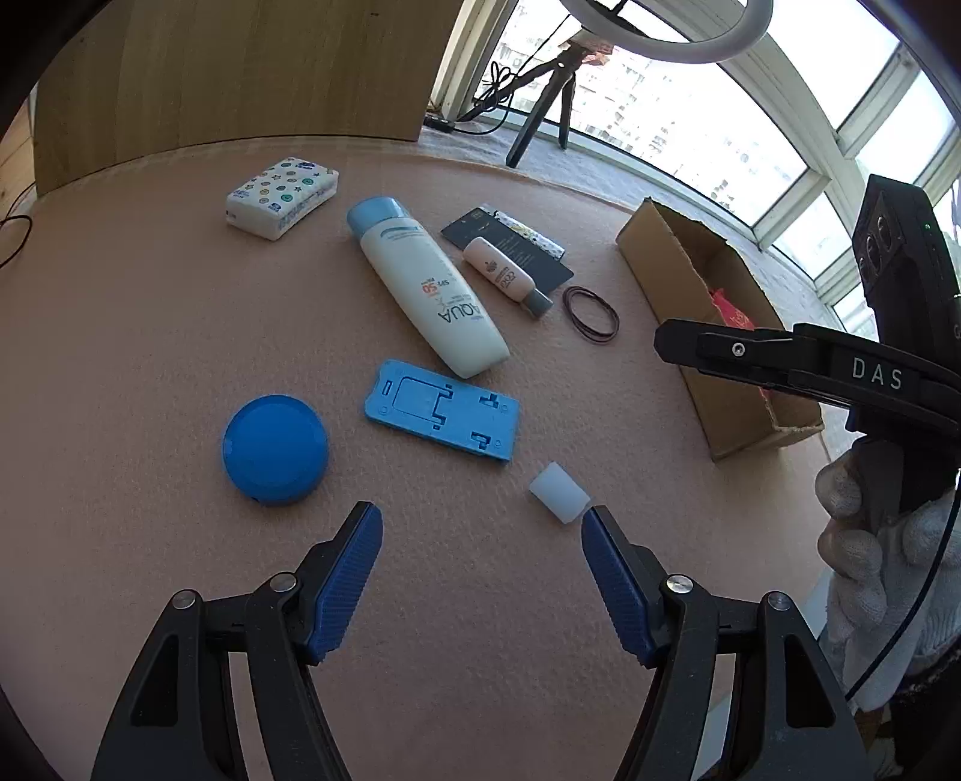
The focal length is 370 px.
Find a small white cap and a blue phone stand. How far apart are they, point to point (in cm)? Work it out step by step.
Small white cap: pixel (559, 491), depth ≈ 18.2 cm
Blue phone stand: pixel (442, 418), depth ≈ 18.4 cm
Difference across the image ≈ 7.0 cm
Depth difference = 18.4 - 18.2 = 0.2 cm
Straight-line distance = √(difference across the image² + depth difference²) = √(7.0² + 0.2²) = 7.0 cm
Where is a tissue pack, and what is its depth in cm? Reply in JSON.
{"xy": [281, 197], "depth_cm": 19.0}
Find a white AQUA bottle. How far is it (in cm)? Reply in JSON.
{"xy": [430, 298], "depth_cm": 19.2}
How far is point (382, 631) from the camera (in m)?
0.134
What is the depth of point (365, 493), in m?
0.160
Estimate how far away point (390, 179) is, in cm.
27.7
